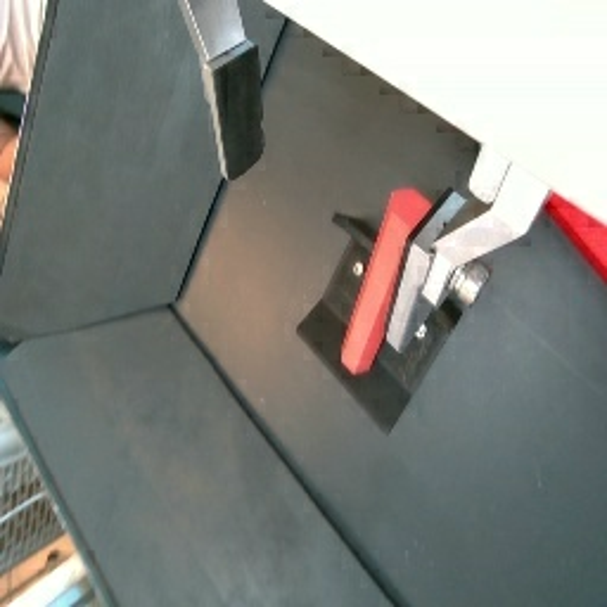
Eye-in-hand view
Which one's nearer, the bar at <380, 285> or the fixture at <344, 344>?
The bar
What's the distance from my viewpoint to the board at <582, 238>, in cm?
25.7 centimetres
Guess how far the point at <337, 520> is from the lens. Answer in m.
0.418 metres
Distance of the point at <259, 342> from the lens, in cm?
45.2 centimetres
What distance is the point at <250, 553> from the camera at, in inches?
15.7 inches
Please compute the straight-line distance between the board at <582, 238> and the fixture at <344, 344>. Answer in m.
0.194 metres
